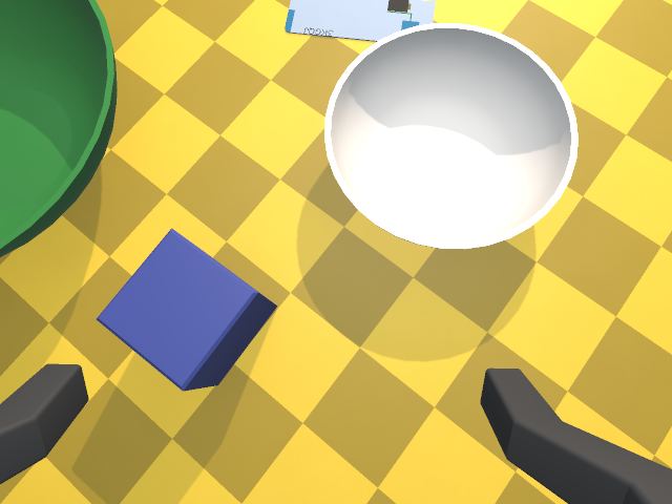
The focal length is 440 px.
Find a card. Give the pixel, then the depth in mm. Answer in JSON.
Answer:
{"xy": [357, 17], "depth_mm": 259}

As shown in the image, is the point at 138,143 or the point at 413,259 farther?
the point at 138,143

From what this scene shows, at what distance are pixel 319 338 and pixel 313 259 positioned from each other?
40mm

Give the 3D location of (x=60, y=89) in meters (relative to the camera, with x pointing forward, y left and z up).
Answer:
(0.251, 0.158, 0.093)

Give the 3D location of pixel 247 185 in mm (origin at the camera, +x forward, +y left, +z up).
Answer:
(237, 48, 36)

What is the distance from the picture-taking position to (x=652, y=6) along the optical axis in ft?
0.828

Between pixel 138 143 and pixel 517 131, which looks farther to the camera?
pixel 138 143

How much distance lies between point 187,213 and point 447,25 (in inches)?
6.42

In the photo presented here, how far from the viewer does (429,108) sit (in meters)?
0.239

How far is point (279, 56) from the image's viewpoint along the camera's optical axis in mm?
256

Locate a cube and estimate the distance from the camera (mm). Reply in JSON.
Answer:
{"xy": [186, 314], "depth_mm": 174}

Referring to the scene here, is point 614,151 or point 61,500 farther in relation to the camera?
point 614,151

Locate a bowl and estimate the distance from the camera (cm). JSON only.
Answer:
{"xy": [450, 135], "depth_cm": 23.4}

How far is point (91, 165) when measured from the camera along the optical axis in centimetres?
19.4

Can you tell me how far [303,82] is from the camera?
0.251 meters

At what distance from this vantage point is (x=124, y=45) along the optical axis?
0.862 ft

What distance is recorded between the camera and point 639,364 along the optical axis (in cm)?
20.5

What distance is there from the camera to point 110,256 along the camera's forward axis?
0.756 feet

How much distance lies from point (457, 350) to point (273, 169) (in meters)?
0.133

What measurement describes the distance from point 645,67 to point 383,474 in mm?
256
